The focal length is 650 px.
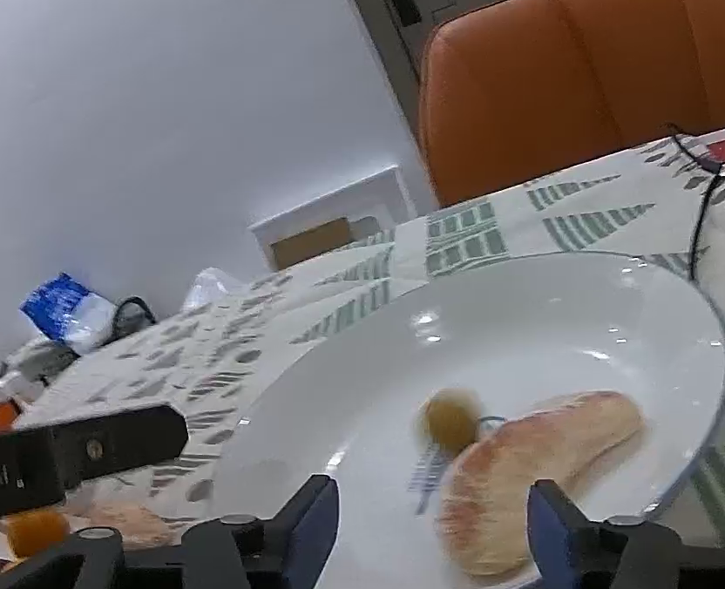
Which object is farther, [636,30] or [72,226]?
[72,226]

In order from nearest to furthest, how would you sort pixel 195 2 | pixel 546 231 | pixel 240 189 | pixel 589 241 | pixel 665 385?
pixel 665 385
pixel 589 241
pixel 546 231
pixel 195 2
pixel 240 189

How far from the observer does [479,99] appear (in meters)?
0.726

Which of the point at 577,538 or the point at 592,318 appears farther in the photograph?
the point at 592,318

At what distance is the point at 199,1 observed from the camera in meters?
1.637

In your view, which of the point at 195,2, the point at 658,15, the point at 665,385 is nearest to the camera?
the point at 665,385

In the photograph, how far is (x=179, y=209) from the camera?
1.905 metres

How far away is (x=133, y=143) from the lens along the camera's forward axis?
6.028 feet

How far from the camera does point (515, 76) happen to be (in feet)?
2.409

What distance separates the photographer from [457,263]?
42.8 cm

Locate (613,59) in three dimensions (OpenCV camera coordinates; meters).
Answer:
(0.304, -0.296, 0.727)

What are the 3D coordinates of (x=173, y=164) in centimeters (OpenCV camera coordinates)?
(-56.1, -38.7, 184.7)

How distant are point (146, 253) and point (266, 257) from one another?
41.1 centimetres

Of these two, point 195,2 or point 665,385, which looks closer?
point 665,385

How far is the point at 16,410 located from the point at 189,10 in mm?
1507

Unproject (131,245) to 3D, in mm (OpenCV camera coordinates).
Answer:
(-735, -162, 1975)

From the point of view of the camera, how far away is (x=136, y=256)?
1.990 meters

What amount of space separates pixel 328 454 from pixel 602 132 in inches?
24.25

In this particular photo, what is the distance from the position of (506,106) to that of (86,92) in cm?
151.6

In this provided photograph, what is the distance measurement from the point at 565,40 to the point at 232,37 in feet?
3.870

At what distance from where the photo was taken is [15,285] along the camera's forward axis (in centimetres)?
209.7

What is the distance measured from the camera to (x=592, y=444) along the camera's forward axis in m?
0.210

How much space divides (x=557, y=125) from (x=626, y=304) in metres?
0.541
